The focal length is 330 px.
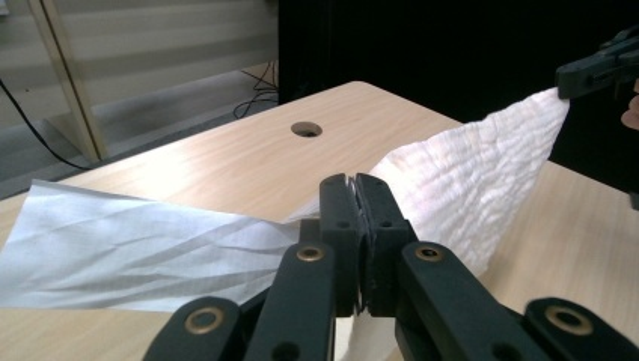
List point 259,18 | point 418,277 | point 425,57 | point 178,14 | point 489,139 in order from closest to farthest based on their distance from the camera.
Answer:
point 418,277
point 489,139
point 425,57
point 178,14
point 259,18

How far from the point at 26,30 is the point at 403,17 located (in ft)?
3.895

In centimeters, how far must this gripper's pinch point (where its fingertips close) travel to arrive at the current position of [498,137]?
15.7

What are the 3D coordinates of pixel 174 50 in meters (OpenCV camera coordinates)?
(-0.637, -0.572, 1.423)

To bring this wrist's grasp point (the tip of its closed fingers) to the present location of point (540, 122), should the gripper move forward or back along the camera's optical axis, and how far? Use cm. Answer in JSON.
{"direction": "forward", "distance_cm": 13.1}

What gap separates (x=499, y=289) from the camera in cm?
31.5

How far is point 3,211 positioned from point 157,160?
0.496 feet

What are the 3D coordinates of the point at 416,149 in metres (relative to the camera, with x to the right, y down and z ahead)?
(0.055, -0.018, 0.186)

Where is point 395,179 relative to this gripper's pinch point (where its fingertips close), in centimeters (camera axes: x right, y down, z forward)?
(3.0, -0.8, 5.8)

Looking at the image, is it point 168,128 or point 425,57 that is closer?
point 425,57

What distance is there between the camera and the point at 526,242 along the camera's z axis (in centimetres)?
37.0

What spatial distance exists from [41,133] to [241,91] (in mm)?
1006

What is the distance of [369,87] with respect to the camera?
673 millimetres

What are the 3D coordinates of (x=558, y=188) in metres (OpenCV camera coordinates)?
(0.340, 0.011, 0.463)

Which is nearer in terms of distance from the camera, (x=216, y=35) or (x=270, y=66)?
(x=216, y=35)

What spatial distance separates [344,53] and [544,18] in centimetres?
63.4

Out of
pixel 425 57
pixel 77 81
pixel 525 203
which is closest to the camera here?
pixel 525 203

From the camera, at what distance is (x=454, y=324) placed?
5.2cm

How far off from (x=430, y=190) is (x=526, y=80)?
0.898m

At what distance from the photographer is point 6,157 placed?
4.252 ft

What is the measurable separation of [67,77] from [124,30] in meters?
0.269

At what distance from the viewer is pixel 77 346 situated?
23.3cm

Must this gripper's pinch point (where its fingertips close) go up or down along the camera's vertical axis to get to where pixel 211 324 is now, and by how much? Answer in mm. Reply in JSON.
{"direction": "down", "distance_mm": 17}

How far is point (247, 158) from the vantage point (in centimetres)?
43.5

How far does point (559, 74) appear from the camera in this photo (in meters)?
0.260

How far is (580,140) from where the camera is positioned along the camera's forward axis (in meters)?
0.840
